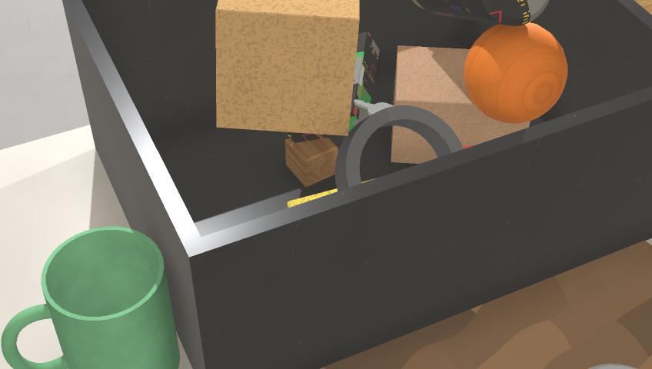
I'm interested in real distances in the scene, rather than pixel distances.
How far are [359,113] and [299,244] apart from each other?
0.217 metres

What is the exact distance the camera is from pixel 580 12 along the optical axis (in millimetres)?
793

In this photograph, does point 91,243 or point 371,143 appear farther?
point 371,143

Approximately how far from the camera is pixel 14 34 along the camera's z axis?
0.968 m

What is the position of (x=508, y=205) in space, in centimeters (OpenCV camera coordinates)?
(12.8, 1.5, 67.1)

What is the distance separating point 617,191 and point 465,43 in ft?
0.991

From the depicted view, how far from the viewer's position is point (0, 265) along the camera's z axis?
0.773 metres

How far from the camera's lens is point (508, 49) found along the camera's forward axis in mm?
729

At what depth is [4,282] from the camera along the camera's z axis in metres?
0.761

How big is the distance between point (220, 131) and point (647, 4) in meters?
1.512

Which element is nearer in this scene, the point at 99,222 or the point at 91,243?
the point at 91,243

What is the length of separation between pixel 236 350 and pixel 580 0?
0.402m

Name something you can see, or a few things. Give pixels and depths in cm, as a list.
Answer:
- box (286, 64): 66.6 cm
- mug (101, 289): 70.1 cm

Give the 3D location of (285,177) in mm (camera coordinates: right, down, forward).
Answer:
(-35, -6, 841)

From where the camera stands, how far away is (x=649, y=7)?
2.106 meters

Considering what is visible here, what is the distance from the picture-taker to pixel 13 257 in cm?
78.0

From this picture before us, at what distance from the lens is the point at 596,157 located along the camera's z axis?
67.9 centimetres

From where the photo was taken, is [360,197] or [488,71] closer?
[360,197]
